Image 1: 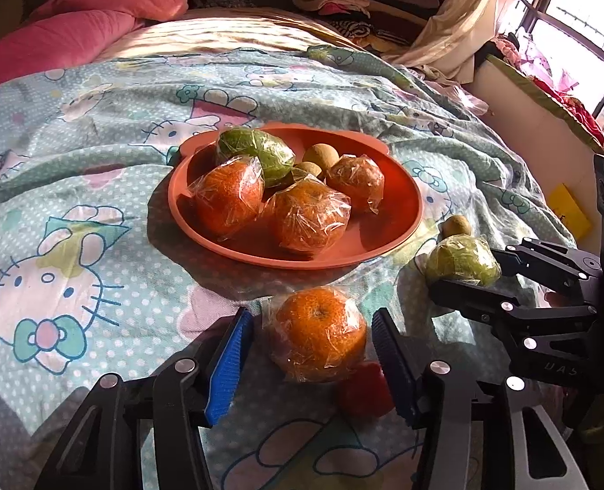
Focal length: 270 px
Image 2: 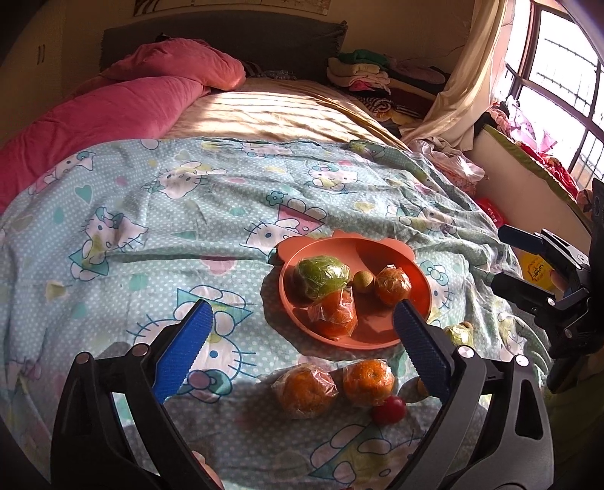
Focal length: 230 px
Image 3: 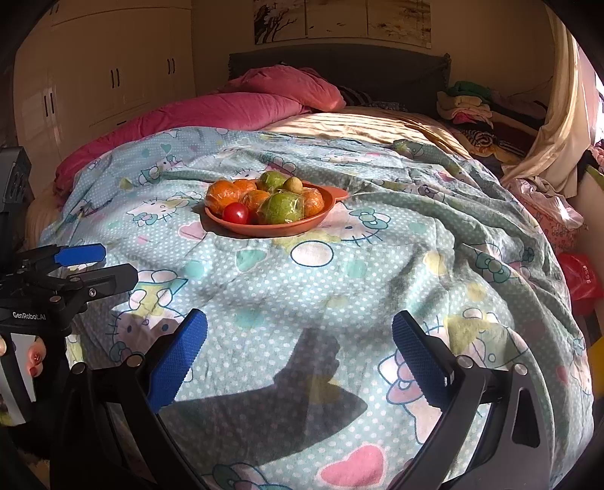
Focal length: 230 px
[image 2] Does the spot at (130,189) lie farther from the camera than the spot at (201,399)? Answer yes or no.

Yes.

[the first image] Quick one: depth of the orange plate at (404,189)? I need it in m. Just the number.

0.174

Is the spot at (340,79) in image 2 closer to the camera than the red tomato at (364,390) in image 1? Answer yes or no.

No.

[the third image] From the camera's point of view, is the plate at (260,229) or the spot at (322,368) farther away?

plate at (260,229)

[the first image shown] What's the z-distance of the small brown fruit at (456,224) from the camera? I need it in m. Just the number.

0.174

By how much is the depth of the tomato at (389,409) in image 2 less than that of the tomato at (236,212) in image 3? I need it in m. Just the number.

0.088

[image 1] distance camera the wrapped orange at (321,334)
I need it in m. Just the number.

0.092

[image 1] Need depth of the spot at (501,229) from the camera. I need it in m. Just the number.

0.215

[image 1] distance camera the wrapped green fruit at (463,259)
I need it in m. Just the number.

0.139

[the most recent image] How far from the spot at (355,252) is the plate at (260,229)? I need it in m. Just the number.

0.088

